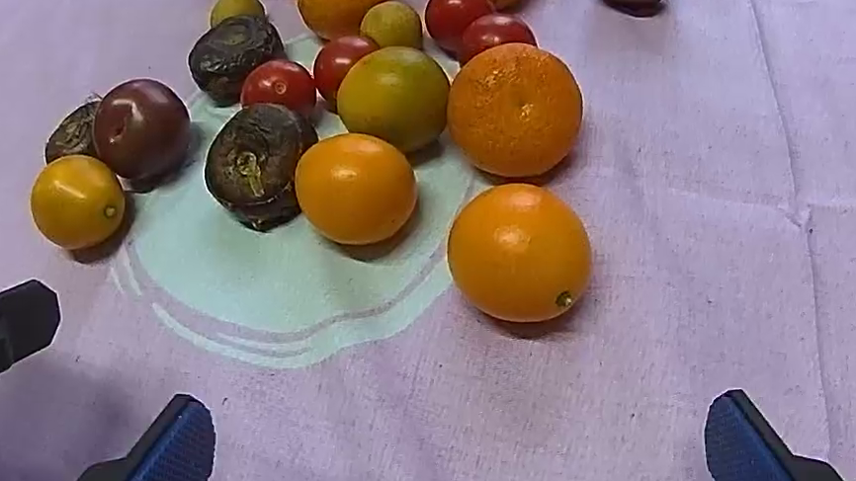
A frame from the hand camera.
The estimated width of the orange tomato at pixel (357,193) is 3.8 cm.
